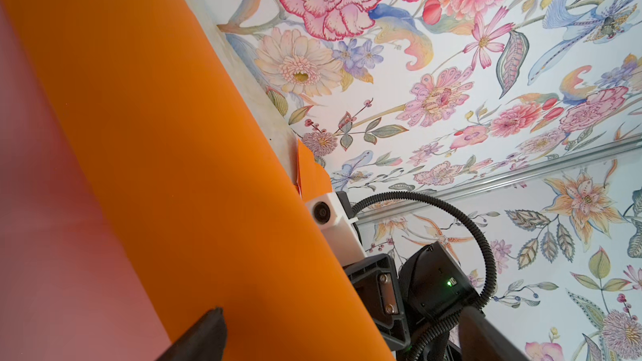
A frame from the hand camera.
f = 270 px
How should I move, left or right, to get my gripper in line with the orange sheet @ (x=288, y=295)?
Left.
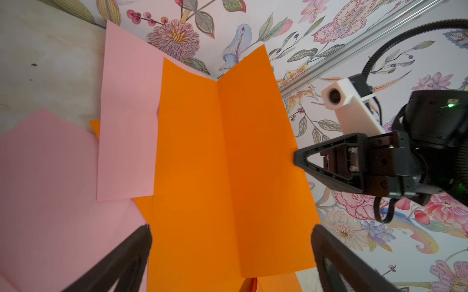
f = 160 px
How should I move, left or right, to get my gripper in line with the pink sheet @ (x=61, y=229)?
Left.
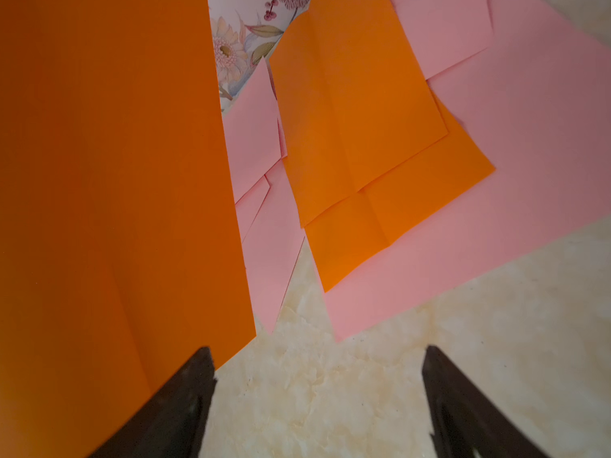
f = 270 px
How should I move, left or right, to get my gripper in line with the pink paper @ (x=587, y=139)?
Right.
